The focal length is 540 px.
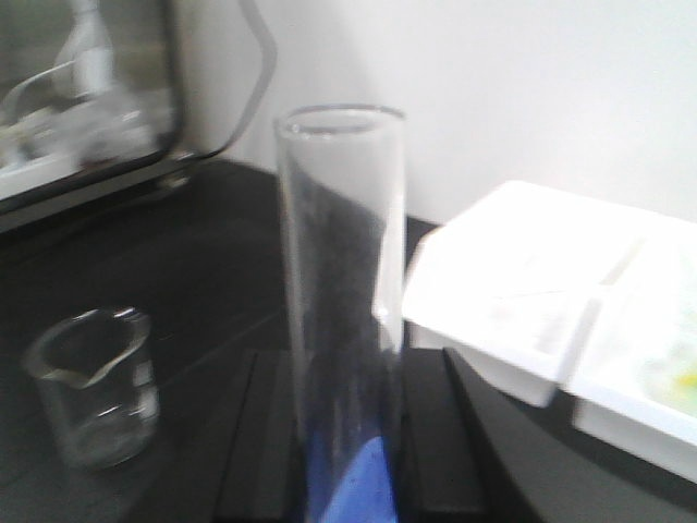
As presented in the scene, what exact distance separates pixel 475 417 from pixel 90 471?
0.443 meters

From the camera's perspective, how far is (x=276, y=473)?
0.249 ft

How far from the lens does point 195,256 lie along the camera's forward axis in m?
0.752

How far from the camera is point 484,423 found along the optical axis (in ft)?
0.262

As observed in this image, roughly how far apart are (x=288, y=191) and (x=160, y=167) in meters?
0.875

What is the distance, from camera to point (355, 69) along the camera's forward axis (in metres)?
0.792

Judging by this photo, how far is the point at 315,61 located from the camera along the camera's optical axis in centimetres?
83.9

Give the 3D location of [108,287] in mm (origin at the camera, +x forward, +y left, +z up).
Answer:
(684, 303, -55)

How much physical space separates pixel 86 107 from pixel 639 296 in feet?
2.475

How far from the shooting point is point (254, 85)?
3.100 ft

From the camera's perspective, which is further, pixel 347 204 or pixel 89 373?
pixel 89 373

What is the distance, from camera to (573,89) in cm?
60.8

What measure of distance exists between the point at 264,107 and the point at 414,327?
0.581 meters

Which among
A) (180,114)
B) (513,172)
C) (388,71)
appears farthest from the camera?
(180,114)

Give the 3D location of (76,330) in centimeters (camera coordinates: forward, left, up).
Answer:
(43.5, 21.8, -7.0)

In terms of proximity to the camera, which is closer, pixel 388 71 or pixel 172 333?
pixel 172 333

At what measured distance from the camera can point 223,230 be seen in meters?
0.825

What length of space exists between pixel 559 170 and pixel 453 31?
218 mm

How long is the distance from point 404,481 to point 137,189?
88.2 cm

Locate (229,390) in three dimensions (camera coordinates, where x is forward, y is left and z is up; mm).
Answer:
(97, 21, -26)

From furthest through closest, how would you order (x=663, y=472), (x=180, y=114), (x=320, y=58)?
(x=180, y=114), (x=320, y=58), (x=663, y=472)

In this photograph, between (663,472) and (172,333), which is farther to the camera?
(172,333)

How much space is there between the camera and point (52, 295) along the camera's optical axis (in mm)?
667
